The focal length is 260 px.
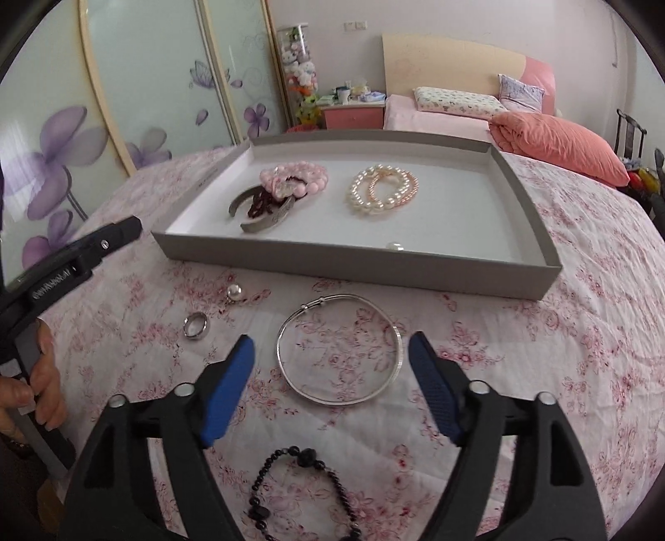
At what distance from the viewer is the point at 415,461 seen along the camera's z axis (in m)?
0.095

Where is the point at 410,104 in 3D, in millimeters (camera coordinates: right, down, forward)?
(557, -1171, 1475)

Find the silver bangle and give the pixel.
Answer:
(339, 348)

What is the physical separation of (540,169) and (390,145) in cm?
23.9

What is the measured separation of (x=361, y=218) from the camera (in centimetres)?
21.6

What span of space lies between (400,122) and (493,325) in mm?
1419

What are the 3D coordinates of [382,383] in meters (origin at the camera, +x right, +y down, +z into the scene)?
(0.027, 0.060, 0.126)

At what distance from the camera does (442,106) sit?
1.294m

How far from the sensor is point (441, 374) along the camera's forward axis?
79 mm

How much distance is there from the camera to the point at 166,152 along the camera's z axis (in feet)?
3.053

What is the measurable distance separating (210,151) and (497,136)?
134.8 centimetres

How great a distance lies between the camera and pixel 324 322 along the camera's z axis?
6.12 inches

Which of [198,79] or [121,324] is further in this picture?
[198,79]

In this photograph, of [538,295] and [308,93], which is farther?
[308,93]

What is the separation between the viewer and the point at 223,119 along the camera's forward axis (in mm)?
1274

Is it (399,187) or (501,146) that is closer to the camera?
(399,187)

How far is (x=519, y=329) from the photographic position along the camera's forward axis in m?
0.129

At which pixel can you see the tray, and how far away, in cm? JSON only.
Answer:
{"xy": [536, 233], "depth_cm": 14.9}

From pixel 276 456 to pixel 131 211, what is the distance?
1.399ft
